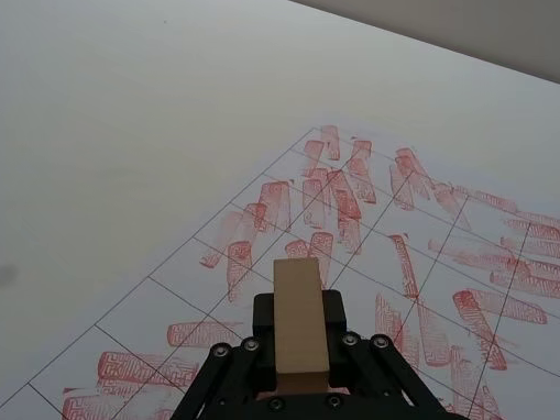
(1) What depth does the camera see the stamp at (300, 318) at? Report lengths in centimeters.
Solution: 15.4
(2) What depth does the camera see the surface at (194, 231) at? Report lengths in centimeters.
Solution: 23.6
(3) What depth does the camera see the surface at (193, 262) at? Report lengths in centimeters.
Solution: 22.2
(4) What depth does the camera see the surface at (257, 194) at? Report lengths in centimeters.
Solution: 25.9
